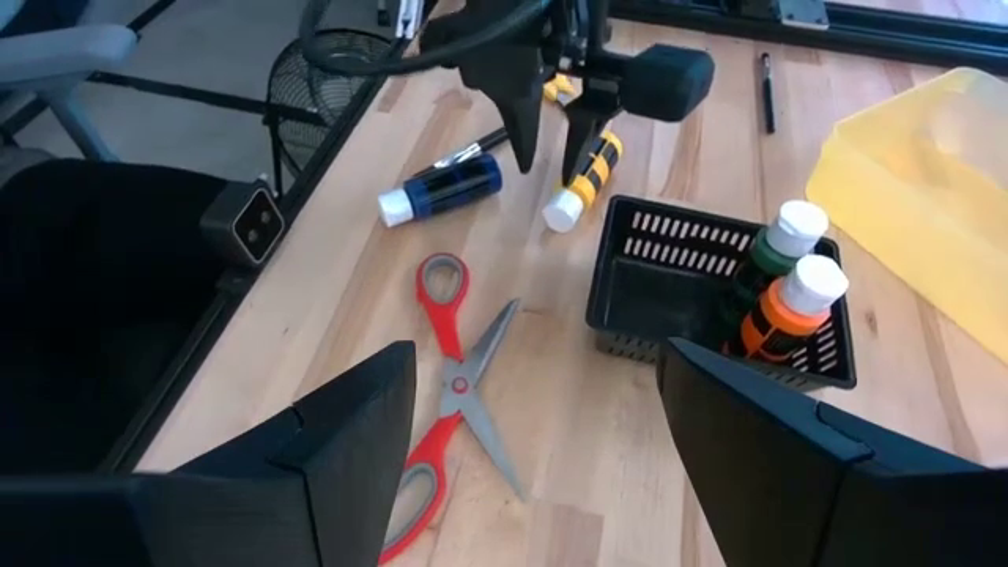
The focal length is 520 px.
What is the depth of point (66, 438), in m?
0.517
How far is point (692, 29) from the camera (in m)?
0.587
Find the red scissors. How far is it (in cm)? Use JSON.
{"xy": [463, 370], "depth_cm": 33.6}
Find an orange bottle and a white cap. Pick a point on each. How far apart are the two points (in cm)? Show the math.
Orange bottle: pixel (789, 314), depth ~ 27.9 cm
White cap: pixel (813, 285), depth ~ 26.3 cm
Offset across the image ~ 1.6 cm
Depth offset = 27.9 - 26.3 = 1.6 cm
Total distance = sqrt(offset across the image**2 + depth offset**2) = sqrt(1.6**2 + 1.6**2) = 2.3 cm
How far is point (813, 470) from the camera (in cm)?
6.7
